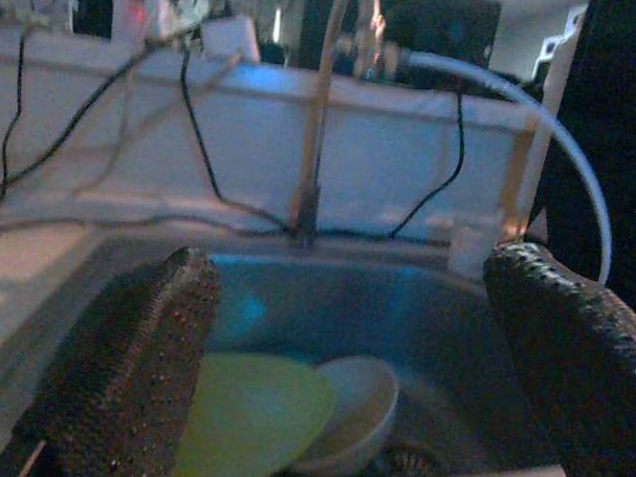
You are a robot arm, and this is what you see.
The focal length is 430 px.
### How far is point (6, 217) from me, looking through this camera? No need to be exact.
about 53 centimetres

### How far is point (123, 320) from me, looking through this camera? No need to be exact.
about 7 centimetres

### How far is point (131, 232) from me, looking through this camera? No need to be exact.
about 54 centimetres

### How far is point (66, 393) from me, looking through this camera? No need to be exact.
about 6 centimetres

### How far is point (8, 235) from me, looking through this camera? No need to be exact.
about 49 centimetres

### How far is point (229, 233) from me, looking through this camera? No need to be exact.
about 58 centimetres

